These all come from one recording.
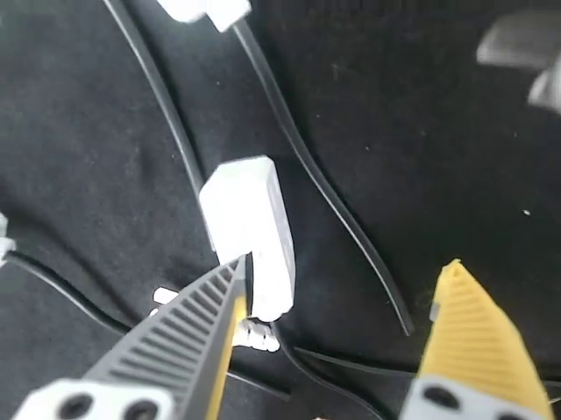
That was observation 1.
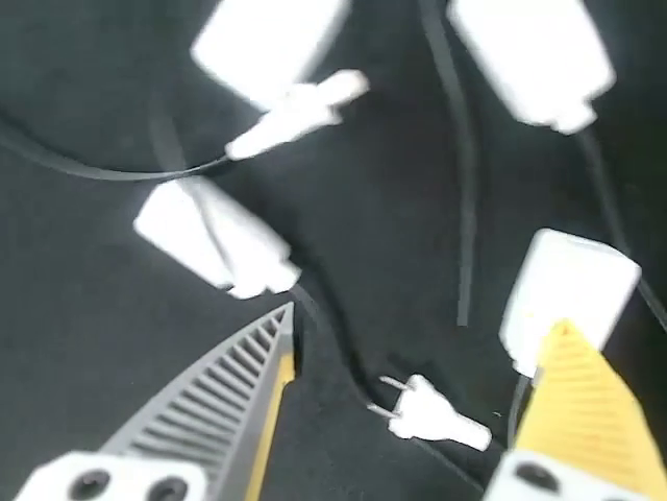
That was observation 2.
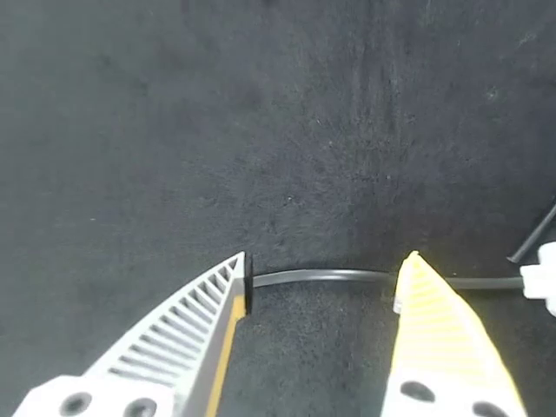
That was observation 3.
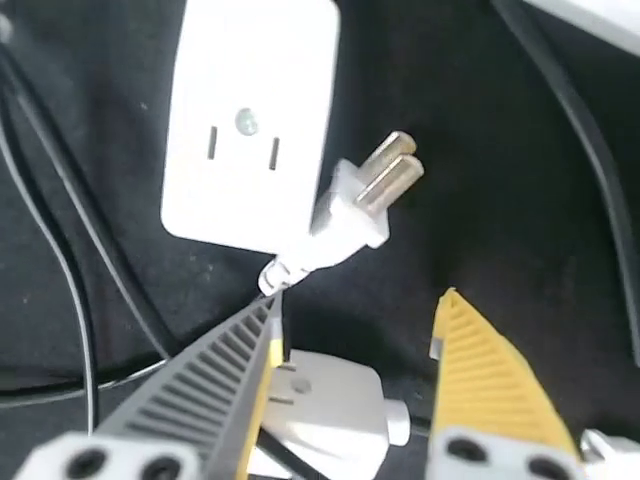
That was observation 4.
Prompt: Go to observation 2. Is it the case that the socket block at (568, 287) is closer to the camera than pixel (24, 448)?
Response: yes

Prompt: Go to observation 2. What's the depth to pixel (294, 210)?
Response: about 189 mm

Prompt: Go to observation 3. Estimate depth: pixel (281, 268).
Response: about 183 mm

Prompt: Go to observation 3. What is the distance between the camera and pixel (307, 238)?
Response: about 182 mm

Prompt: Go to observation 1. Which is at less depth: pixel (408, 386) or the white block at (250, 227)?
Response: the white block at (250, 227)

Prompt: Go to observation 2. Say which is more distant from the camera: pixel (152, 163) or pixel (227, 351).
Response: pixel (152, 163)

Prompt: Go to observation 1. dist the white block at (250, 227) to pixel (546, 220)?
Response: about 113 mm

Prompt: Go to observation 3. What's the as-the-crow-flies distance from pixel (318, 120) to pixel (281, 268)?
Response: about 72 mm

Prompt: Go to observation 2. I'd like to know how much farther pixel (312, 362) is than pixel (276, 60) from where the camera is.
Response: about 45 mm

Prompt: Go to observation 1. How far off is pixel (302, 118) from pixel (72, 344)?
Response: about 137 mm

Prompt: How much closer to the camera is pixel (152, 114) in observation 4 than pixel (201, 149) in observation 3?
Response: 98 mm

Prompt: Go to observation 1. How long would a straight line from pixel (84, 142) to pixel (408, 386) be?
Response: about 168 mm

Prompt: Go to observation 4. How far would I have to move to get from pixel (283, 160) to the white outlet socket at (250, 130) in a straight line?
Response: about 8 mm

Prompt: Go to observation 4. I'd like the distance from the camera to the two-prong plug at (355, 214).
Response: about 96 mm

